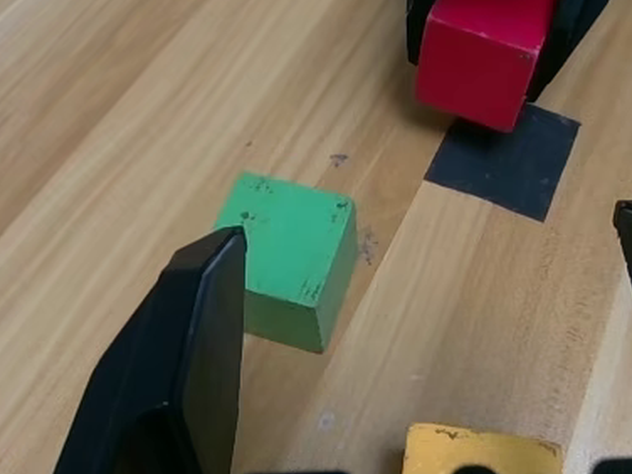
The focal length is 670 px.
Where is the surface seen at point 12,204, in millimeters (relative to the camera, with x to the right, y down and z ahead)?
(-119, -13, 266)

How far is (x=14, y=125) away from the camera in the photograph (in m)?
0.287

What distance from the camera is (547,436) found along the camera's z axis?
0.206m

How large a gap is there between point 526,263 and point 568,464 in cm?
7.1

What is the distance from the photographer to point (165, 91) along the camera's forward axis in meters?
0.293

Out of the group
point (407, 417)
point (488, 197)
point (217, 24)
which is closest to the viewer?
point (407, 417)

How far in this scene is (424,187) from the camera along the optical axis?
0.848ft

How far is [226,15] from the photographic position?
31.6 centimetres

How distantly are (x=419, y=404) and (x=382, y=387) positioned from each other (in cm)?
1.3

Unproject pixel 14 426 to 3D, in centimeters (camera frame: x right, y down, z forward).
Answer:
(-9.7, 6.1, 22.1)

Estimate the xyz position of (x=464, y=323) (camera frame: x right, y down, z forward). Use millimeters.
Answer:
(52, 30, 228)

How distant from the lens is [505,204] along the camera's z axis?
253mm

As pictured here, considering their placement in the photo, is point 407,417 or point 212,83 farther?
point 212,83

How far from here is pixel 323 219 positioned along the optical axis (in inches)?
8.27

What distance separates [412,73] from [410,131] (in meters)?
0.034

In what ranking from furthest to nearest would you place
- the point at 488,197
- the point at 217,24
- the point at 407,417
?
the point at 217,24 > the point at 488,197 > the point at 407,417

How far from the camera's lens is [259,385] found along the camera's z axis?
222 millimetres

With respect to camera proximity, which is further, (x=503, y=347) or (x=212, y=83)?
(x=212, y=83)

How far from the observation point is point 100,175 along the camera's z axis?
271 mm

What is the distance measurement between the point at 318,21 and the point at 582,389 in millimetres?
201

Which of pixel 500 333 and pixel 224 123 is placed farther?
pixel 224 123

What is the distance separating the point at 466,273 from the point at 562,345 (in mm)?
41

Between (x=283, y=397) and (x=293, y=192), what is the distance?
0.067m
